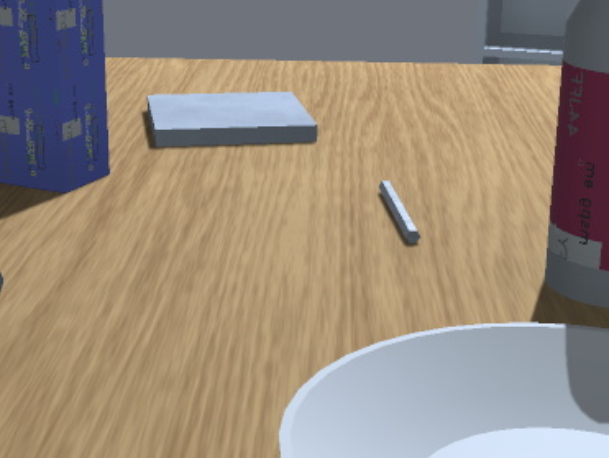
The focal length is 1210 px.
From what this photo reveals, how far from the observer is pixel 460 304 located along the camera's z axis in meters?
0.466

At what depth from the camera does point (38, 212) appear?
56.9 centimetres

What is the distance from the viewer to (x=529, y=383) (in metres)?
0.373

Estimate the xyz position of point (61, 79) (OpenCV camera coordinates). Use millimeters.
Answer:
(-116, -71, 581)

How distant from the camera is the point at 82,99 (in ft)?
1.965

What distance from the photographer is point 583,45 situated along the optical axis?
1.463ft

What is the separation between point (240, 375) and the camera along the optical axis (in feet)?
1.325

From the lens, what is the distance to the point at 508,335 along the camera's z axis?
0.383 metres

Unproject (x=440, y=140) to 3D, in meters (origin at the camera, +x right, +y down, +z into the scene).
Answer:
(0.080, -0.052, 0.710)

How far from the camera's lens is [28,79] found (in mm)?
587

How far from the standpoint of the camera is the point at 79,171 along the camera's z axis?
1.985 feet
